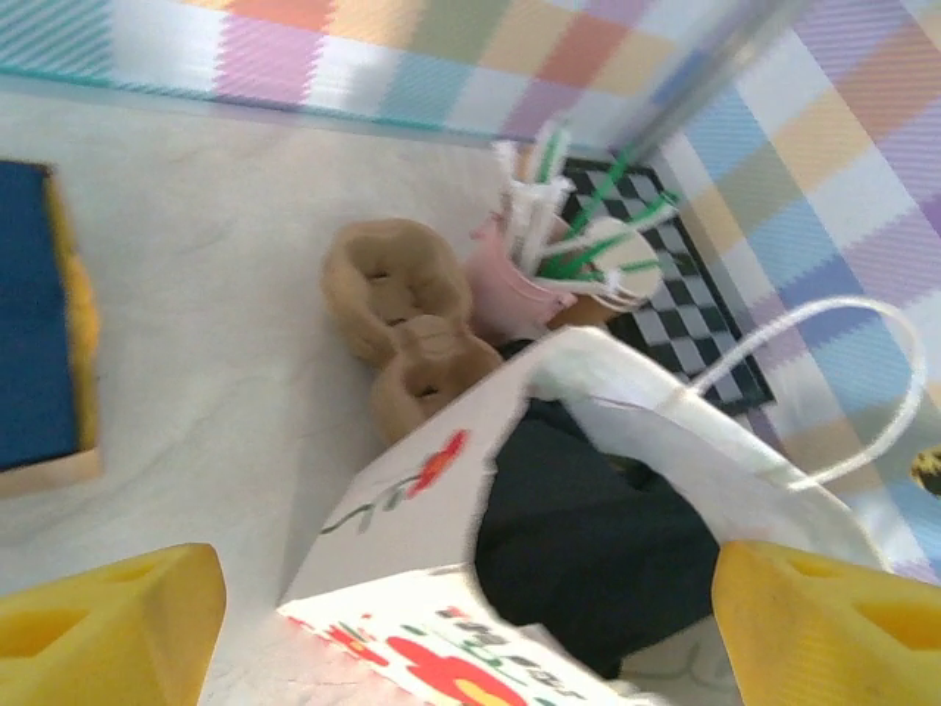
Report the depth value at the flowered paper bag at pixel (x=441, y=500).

218 mm

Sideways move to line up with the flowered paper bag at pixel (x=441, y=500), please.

Left by 8 mm

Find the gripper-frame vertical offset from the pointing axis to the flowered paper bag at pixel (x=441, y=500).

Down by 73 mm

